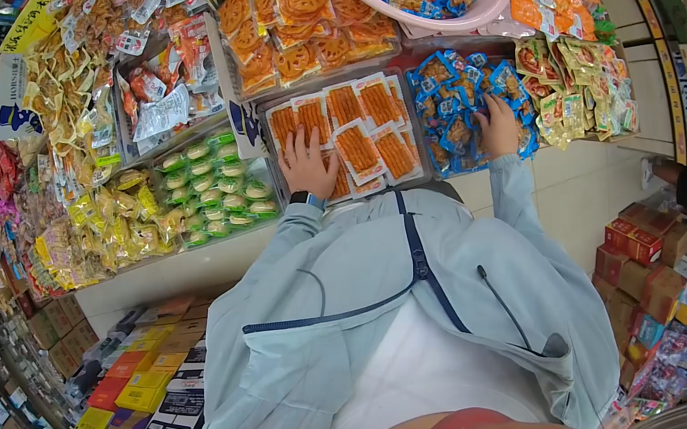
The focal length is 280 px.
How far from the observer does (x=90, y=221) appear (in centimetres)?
47.4

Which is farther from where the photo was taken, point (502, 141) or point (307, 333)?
point (502, 141)

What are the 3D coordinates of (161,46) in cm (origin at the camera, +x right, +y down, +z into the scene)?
(-42.6, -40.5, 46.7)

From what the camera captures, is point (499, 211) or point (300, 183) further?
point (300, 183)

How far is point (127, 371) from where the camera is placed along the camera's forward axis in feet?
2.718

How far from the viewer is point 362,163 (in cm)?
54.0

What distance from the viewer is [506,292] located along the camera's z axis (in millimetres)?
200

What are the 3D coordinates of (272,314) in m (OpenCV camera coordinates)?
(-0.071, 0.099, 0.261)

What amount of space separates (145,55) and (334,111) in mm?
481

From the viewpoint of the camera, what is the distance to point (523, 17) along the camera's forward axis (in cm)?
37.0

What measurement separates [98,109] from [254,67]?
427 mm

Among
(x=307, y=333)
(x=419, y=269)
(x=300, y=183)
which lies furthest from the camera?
(x=300, y=183)

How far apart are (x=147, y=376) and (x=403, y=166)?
3.922 ft

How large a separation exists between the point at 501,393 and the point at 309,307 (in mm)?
183

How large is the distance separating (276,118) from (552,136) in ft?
2.103

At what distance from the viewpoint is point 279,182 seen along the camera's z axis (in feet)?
1.842

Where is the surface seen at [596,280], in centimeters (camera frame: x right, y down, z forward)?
(195.7, 47.6, 144.3)

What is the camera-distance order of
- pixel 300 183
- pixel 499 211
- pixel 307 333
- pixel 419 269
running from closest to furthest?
pixel 307 333, pixel 419 269, pixel 499 211, pixel 300 183

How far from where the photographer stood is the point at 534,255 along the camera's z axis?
241 mm

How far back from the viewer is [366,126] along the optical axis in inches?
21.18

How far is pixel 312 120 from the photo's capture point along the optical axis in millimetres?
531

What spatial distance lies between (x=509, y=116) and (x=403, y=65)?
0.786 feet
